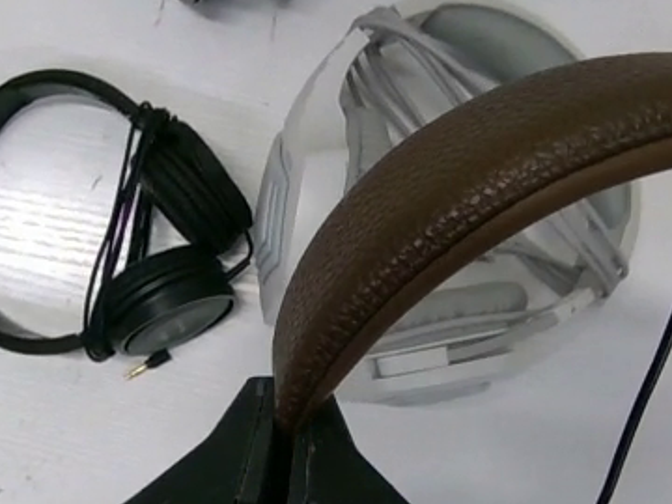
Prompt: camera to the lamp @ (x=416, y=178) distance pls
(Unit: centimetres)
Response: not in view

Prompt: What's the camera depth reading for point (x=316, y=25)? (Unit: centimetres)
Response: 43.2cm

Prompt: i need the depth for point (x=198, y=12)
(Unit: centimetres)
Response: 42.7cm

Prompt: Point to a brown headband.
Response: (x=574, y=124)

